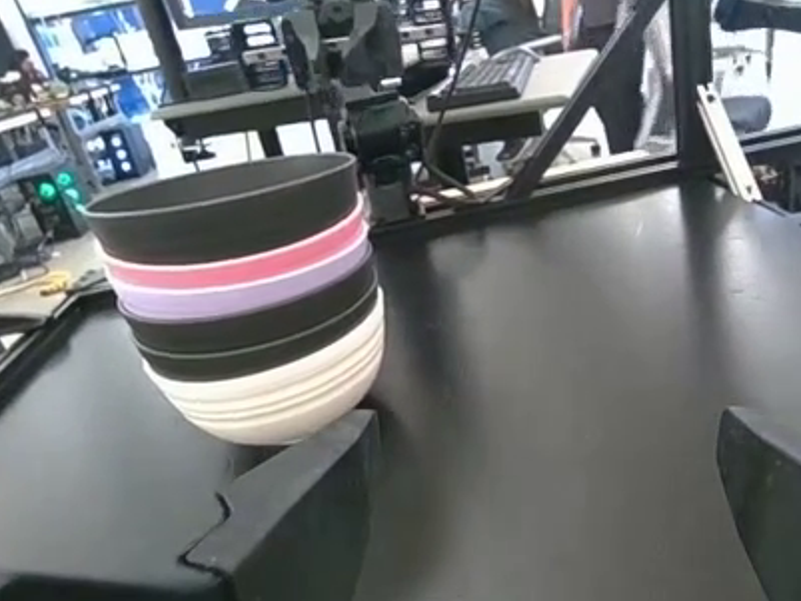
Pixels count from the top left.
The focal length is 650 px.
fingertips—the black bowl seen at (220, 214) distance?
260mm

